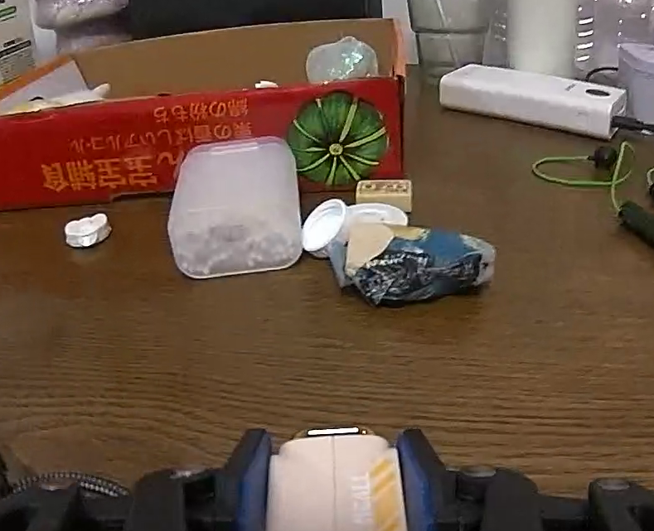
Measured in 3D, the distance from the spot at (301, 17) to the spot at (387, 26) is 95 millimeters.
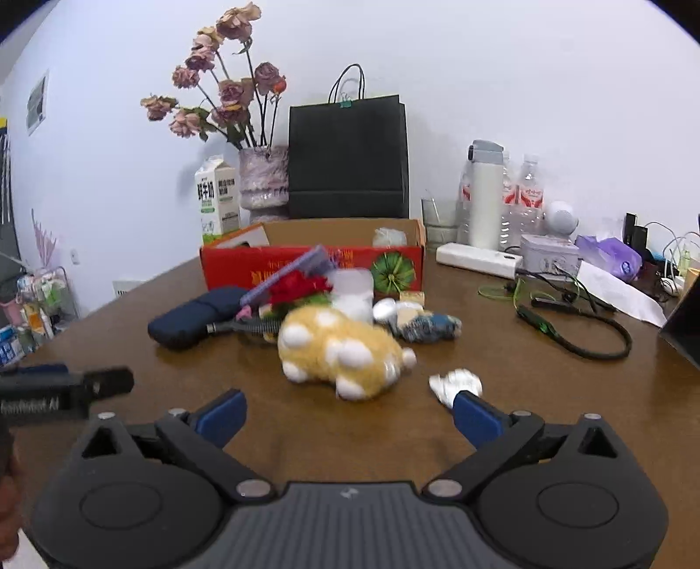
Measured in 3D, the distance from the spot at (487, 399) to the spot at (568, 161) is 657 millimeters.
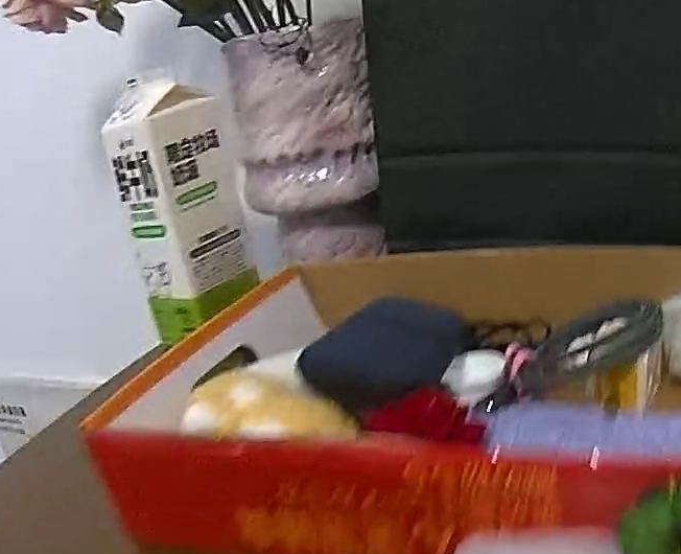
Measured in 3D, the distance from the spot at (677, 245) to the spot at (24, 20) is 506 millimeters.
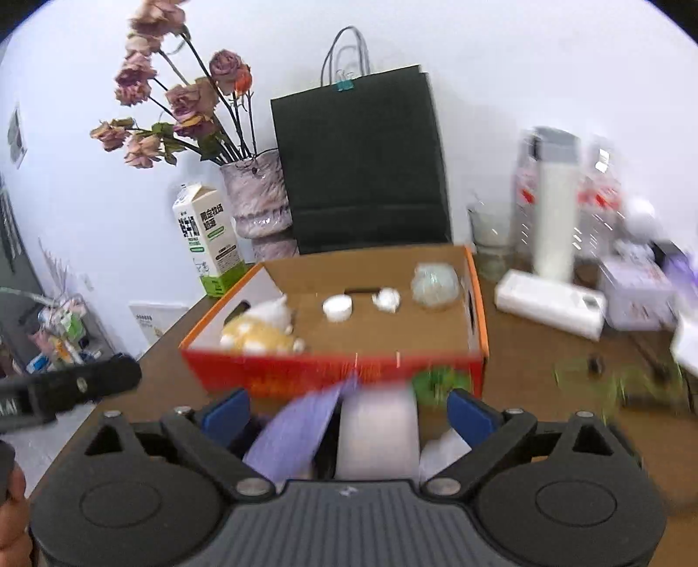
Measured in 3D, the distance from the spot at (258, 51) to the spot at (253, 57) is 17 millimeters.
